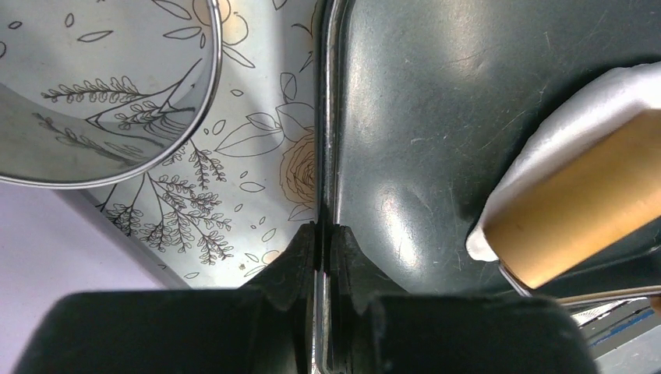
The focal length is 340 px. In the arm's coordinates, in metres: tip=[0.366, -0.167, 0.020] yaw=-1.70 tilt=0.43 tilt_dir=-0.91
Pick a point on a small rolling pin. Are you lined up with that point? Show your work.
Small rolling pin: at (595, 200)
Going straight down, the gripper lands at: (321, 219)
Gap right in the picture ≈ 0.116 m
Gap up in the picture ≈ 0.013 m
Picture right, in the arm's axes = (cos(yaw), sin(yaw)) = (cos(-1.70), sin(-1.70)) = (-0.129, -0.992)
Picture up, in the arm's axes = (-sin(yaw), cos(yaw)) = (0.992, -0.129)
Move = gap right × picture right + gap up × picture up = 0.116 × (-0.129, -0.992) + 0.013 × (0.992, -0.129) = (-0.002, -0.117) m
New position = tip + move = (0.366, -0.167) + (-0.002, -0.117) = (0.364, -0.284) m
Length of the move = √((-0.002)² + (-0.117)²) = 0.117 m
Lined up (within 0.02 m)? 0.117 ≥ 0.02, so no
